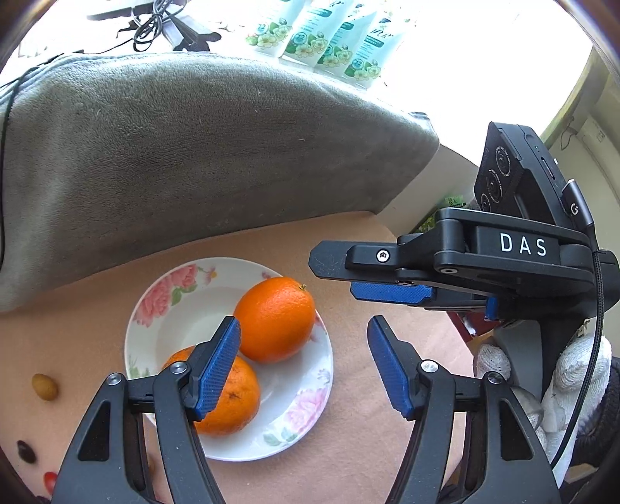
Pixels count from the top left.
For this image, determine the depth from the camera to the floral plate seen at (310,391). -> 17.4 centimetres
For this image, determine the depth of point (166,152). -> 11.8 centimetres
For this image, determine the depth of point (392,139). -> 24.9 centimetres
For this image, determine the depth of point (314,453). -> 15.4 centimetres
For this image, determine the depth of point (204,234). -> 22.4 centimetres
